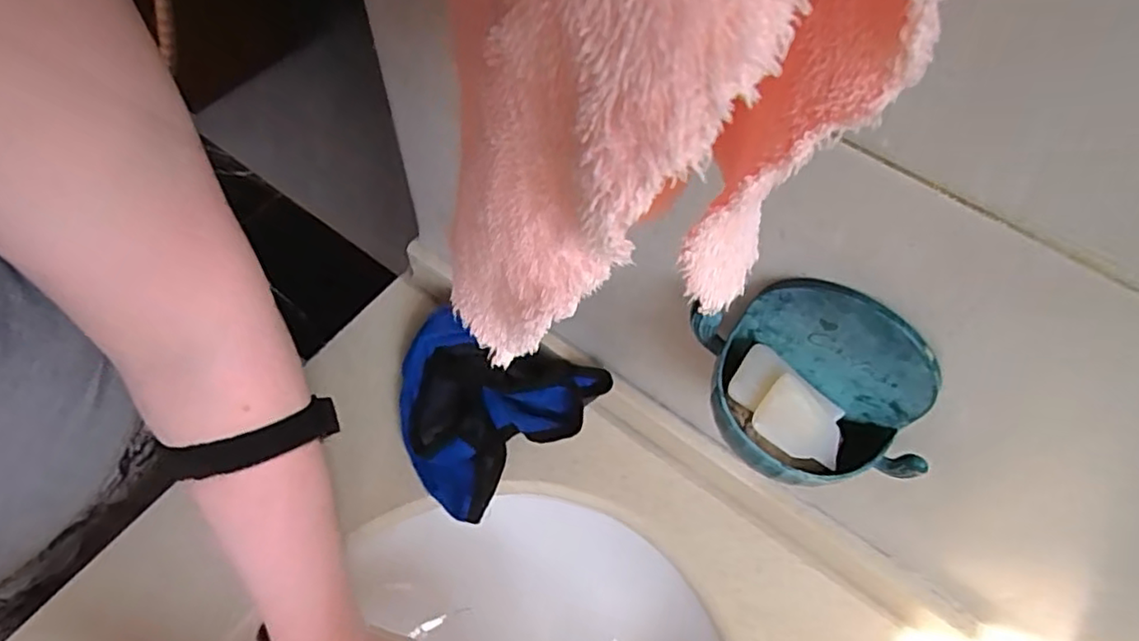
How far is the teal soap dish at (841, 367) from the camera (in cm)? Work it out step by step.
Opposite edges: (710, 381), (941, 381)
True size: about 10.8 cm
Size in the image = 941 - 710 = 231 px
Focal length: about 650 px
Depth = focal length * true size / size in the image = 650 * 10.8 / 231 = 30.4 cm
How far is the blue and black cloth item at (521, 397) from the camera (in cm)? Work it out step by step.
Opposite edges: (403, 359), (580, 431)
True size: about 14.1 cm
Size in the image = sqrt((580 - 403)^2 + (431 - 359)^2) = 191 px
Depth = focal length * true size / size in the image = 650 * 14.1 / 191 = 48.0 cm
